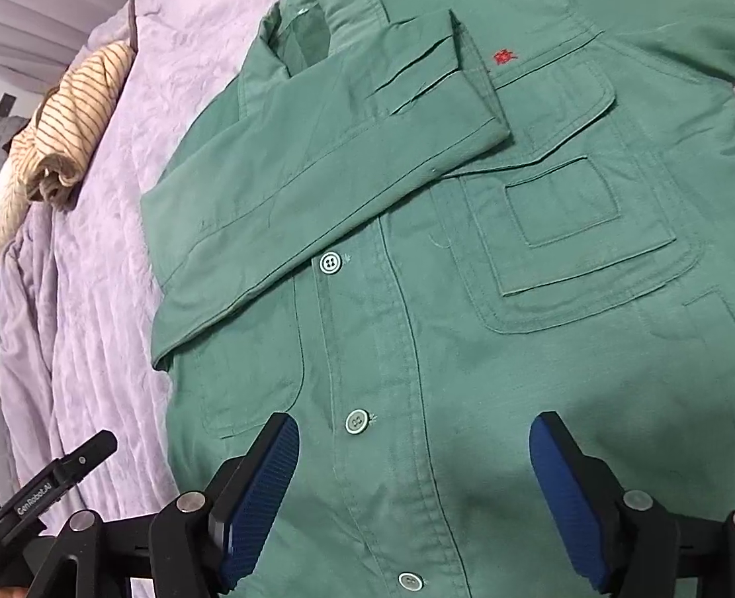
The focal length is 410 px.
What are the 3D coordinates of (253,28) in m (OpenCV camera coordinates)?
(-0.148, -0.326, 0.400)

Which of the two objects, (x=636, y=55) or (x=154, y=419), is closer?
(x=636, y=55)

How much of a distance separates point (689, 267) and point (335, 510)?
23.7 cm

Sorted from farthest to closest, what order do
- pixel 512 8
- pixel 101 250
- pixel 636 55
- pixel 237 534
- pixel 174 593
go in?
1. pixel 101 250
2. pixel 512 8
3. pixel 636 55
4. pixel 237 534
5. pixel 174 593

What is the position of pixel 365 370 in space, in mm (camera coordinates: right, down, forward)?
(-1, 42, 236)

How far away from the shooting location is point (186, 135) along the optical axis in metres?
0.396

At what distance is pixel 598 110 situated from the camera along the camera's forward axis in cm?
18.8

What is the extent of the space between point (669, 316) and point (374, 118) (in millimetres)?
225

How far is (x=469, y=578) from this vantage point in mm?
175

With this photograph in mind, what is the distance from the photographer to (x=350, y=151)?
0.275 m

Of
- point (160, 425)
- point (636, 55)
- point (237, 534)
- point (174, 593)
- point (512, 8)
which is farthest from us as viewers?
point (160, 425)

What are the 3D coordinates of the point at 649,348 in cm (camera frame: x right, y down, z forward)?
(12.5, 2.1, 14.8)

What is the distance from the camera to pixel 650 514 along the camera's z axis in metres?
0.058

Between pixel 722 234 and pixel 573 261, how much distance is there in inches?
3.30

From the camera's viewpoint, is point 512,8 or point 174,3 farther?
point 174,3

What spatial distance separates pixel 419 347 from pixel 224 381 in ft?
0.587

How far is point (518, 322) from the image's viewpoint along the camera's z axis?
0.633 feet

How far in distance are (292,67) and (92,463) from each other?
0.371 m

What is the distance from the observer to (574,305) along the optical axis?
0.179 m

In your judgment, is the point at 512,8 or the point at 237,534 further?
the point at 512,8

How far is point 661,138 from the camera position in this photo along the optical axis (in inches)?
6.55

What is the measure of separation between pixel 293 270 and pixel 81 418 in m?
0.561

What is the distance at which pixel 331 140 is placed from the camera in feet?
0.942
